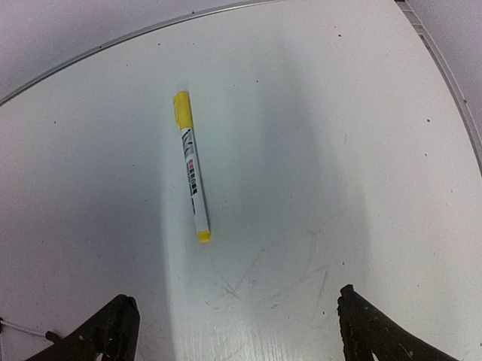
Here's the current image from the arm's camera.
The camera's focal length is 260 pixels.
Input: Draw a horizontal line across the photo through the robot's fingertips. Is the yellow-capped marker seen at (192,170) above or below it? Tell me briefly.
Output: In the photo, the yellow-capped marker seen at (192,170) is above the robot's fingertips.
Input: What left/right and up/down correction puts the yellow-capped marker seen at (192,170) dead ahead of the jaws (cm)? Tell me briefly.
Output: 3.8 cm left and 0.0 cm up should do it.
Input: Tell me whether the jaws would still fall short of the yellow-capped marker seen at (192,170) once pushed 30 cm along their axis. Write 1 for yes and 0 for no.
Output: 0
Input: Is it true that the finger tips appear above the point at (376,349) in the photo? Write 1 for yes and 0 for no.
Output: 1.
